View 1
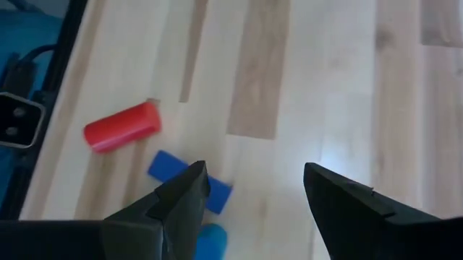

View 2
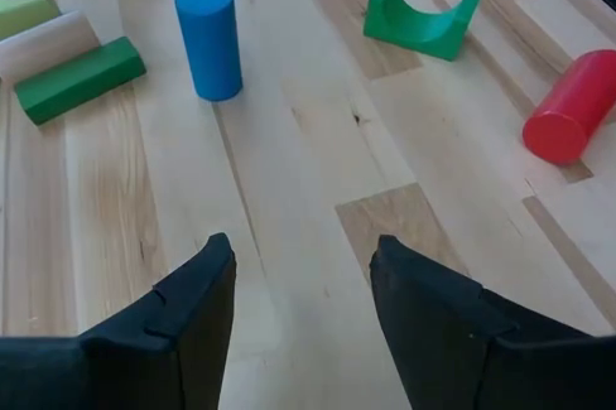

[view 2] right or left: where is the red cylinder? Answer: Right
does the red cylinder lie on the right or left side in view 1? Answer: Left
